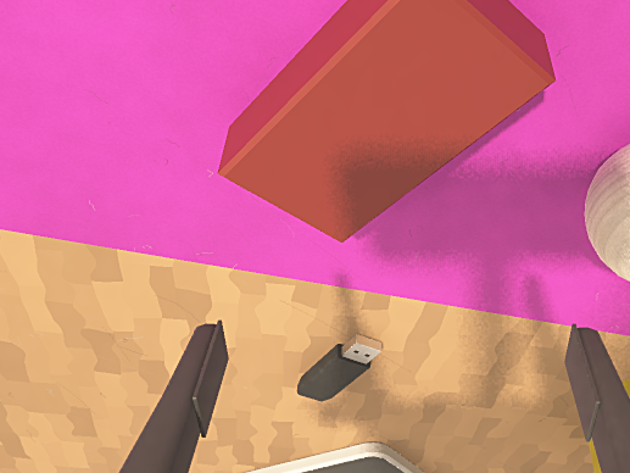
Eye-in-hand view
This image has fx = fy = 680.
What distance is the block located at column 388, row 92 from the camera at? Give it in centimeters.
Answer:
roughly 15.5 cm
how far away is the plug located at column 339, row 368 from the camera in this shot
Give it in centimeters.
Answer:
roughly 28.3 cm
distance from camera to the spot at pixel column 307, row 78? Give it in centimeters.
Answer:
roughly 15.8 cm
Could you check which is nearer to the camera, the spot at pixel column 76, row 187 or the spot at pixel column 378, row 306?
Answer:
the spot at pixel column 76, row 187
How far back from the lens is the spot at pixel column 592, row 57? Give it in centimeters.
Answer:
roughly 16.7 cm
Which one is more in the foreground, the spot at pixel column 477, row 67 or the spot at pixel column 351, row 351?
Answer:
the spot at pixel column 477, row 67
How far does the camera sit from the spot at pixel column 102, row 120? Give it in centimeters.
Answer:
roughly 19.9 cm
